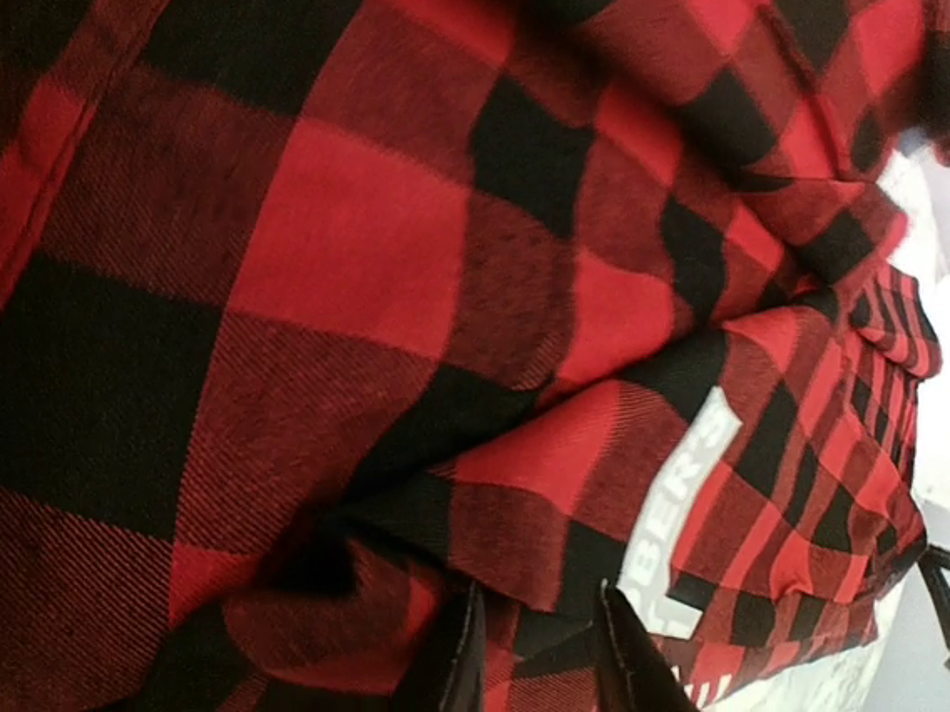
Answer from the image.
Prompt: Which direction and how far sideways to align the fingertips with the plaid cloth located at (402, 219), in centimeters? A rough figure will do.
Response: 3 cm to the left

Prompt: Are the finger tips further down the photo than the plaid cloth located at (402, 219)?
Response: yes

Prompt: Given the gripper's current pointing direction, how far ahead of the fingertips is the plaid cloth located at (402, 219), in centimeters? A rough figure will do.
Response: 4 cm

